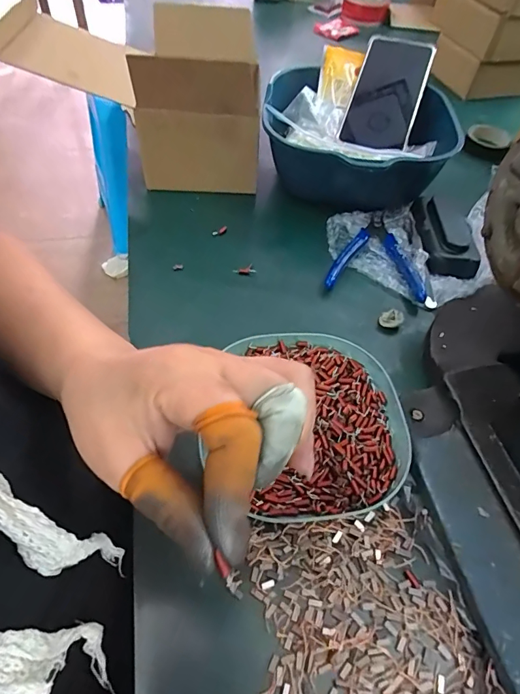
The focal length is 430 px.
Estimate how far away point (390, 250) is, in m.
0.409
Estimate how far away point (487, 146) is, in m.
0.541
